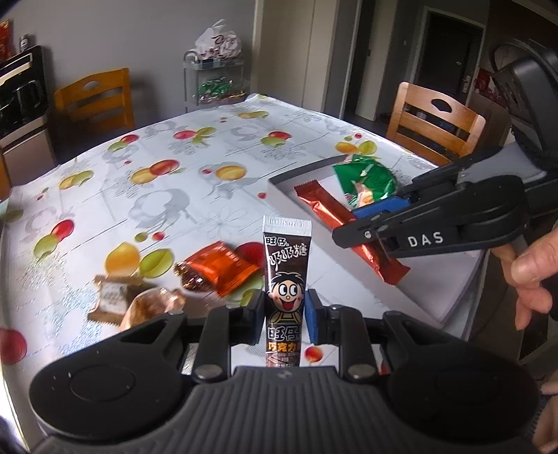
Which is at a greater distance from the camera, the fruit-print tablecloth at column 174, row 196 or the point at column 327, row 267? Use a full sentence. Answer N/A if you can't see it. Out of the fruit-print tablecloth at column 174, row 196 and the point at column 327, row 267, the one further from the camera is the fruit-print tablecloth at column 174, row 196.
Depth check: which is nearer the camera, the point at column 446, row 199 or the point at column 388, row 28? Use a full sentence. In this photo, of the point at column 446, row 199 and the point at column 388, row 28, the one closer to the camera is the point at column 446, row 199.
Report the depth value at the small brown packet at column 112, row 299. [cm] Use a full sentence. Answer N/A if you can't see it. The distance between the lens and the small brown packet at column 112, row 299 is 21.0 cm.
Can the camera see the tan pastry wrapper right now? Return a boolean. true
